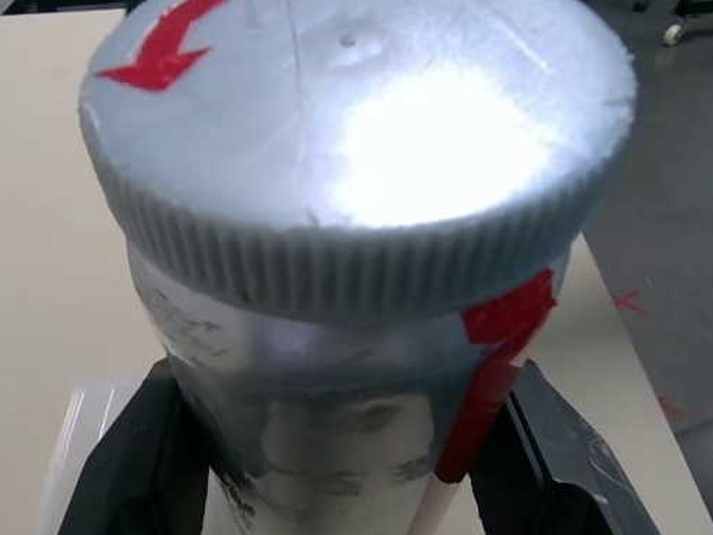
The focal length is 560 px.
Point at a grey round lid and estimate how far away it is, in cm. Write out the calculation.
Position in the image: (313, 154)
Edge pixels: (91, 154), (616, 154)
Span in pixels = 616 - 91 = 525 px
Physical span ~ 5.0 cm
Depth = focal length * physical span / span in pixels = 560 * 5.0 / 525 = 5.3 cm
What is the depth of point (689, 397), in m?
0.98
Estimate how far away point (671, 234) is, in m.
1.24
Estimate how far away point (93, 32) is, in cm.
52.6
